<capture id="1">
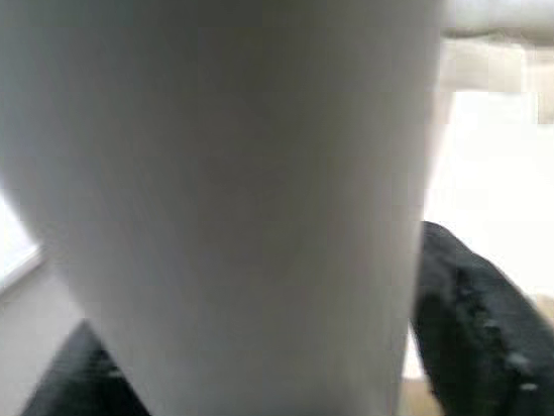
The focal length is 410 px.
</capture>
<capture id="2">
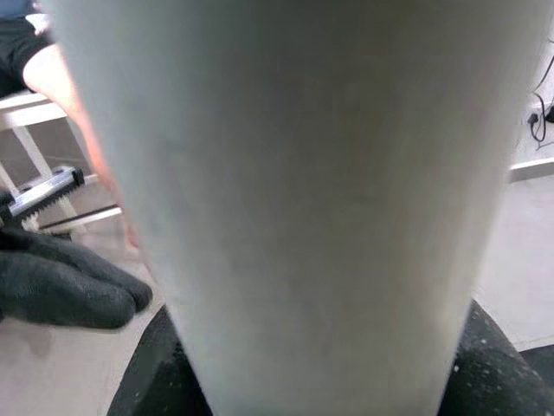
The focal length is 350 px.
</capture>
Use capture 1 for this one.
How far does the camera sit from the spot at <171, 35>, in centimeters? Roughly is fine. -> 3 cm
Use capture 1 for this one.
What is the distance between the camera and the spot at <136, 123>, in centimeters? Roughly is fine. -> 3 cm
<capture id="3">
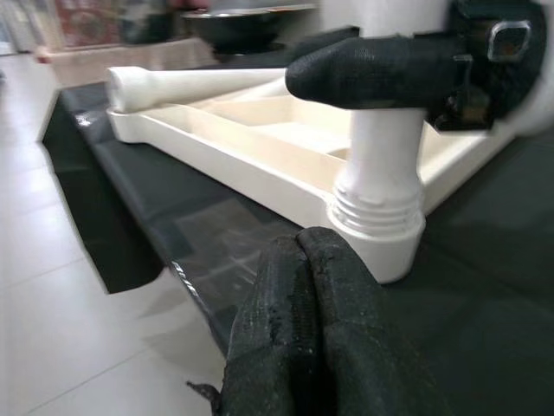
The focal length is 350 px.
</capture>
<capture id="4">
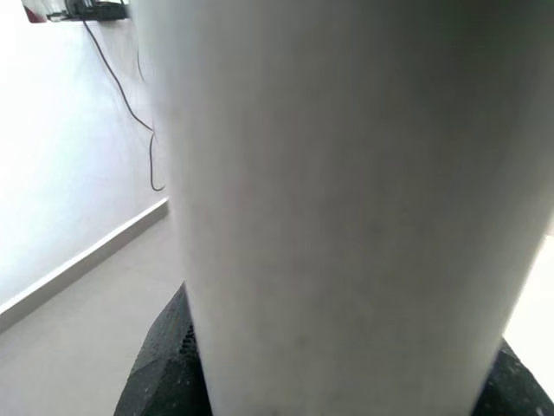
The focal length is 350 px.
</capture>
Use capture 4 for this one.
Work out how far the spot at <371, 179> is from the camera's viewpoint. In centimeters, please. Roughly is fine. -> 4 cm
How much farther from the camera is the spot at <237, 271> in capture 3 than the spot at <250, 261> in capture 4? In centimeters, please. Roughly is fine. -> 17 cm
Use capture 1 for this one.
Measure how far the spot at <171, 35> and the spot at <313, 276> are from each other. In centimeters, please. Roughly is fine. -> 3 cm
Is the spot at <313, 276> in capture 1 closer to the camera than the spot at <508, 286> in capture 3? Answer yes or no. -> yes
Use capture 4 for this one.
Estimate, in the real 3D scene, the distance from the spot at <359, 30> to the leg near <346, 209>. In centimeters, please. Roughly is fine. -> 2 cm
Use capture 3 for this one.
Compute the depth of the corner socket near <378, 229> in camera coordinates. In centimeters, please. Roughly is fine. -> 17 cm
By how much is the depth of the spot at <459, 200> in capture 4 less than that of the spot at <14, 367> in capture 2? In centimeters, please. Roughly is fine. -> 79 cm
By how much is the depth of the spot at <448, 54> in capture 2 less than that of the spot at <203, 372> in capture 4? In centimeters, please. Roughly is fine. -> 2 cm
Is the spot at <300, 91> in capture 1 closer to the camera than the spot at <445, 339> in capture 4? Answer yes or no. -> yes
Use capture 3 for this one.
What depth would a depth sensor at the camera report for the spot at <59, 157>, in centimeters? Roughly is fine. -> 64 cm
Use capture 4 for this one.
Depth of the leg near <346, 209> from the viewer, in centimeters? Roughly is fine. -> 4 cm
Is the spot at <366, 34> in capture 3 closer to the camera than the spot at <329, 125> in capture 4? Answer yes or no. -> no
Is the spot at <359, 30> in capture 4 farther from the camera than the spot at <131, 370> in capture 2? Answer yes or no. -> no
